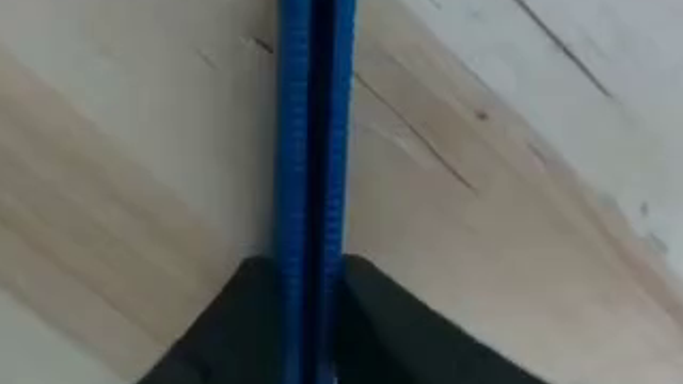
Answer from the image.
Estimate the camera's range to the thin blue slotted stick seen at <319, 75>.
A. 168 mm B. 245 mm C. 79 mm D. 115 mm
C.
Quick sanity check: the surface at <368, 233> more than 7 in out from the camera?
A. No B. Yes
A.
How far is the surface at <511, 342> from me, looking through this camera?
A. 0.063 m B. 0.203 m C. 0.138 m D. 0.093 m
D.
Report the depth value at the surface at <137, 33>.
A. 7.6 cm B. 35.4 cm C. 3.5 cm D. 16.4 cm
A.
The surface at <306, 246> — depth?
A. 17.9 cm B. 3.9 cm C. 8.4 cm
C.
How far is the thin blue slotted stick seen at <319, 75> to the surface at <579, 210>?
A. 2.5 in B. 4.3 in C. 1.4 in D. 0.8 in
C.
